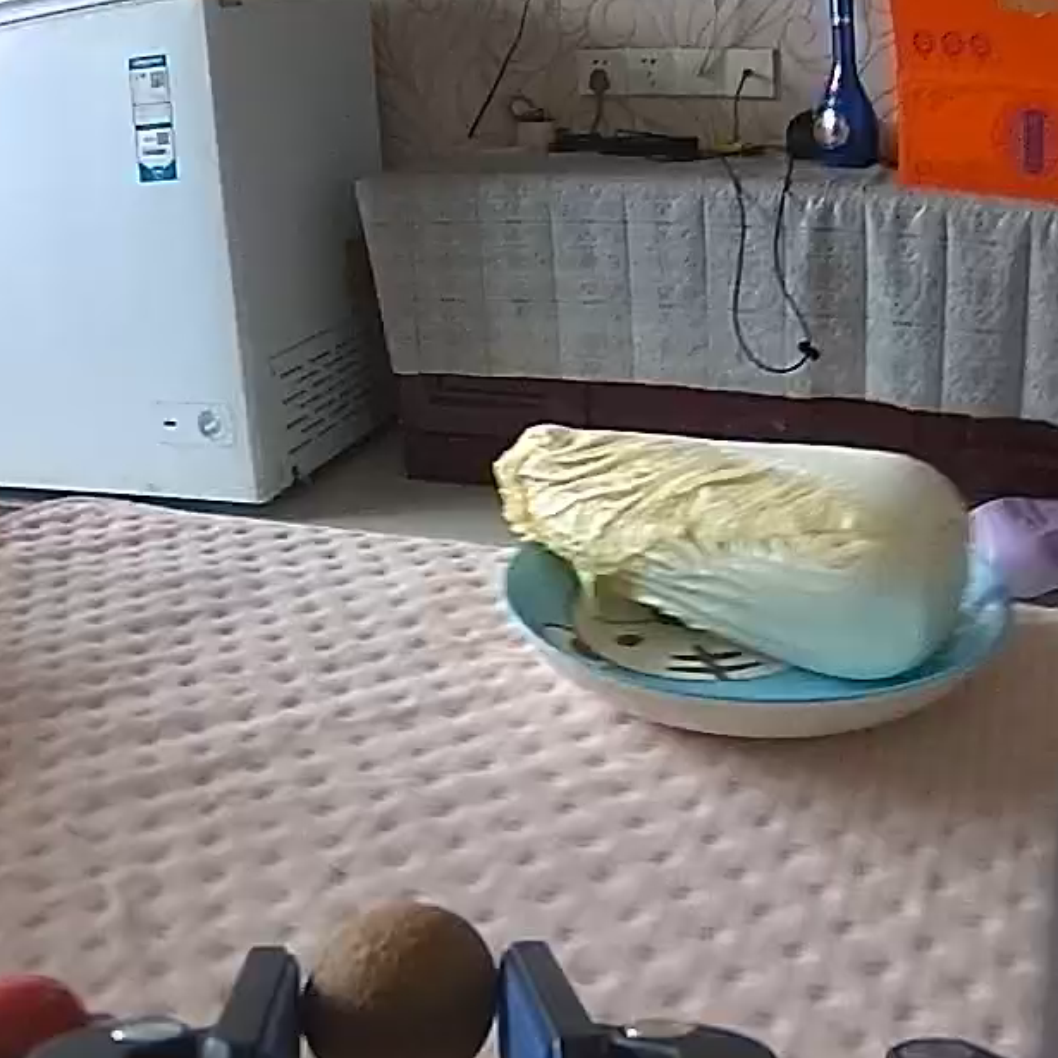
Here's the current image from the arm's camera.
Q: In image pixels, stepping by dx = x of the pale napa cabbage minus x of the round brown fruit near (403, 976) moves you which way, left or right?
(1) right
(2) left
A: (1) right
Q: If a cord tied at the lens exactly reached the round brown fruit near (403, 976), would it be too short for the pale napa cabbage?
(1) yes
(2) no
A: (1) yes
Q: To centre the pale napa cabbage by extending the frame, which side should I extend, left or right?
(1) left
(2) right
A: (2) right
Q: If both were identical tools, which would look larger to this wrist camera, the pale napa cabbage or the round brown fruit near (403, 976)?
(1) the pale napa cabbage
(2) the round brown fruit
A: (2) the round brown fruit
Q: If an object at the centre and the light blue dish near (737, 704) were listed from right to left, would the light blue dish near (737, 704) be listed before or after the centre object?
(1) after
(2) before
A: (2) before
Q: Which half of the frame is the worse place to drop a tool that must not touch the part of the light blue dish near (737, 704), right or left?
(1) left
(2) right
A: (2) right
